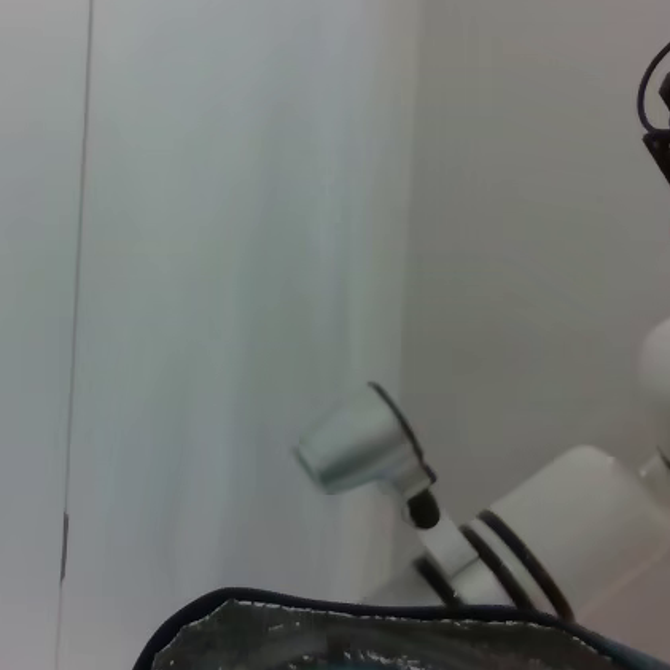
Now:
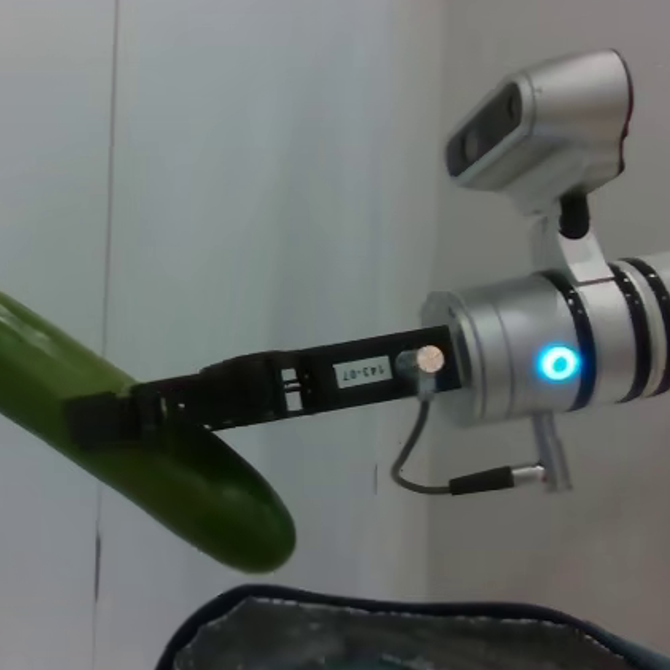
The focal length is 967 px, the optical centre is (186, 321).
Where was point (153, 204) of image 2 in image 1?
[126, 177]
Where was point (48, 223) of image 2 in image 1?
[17, 194]
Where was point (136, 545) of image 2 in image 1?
[105, 525]
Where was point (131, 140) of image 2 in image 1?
[104, 110]
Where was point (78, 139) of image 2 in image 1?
[49, 107]
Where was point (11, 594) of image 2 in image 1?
out of view
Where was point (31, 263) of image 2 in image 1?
out of view
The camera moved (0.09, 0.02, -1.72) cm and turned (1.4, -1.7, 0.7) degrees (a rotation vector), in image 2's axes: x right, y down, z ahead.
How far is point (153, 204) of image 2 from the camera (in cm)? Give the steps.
Same point in image 1: (126, 177)
Lens distortion: small
Corrected for the turn = (126, 177) rotated by (-1.4, 1.7, -0.7) degrees = (153, 202)
Shift in y = 202 - 204 = -2 px, too small to triangulate
Depth by eye ≈ 71.2 cm
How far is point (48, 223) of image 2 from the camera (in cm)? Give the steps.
Same point in image 1: (17, 194)
Lens distortion: small
Corrected for the turn = (17, 194) rotated by (-1.4, 1.7, -0.7) degrees = (45, 220)
Shift in x = 45 - 48 = -3 px, too small to triangulate
Depth by eye ≈ 59.3 cm
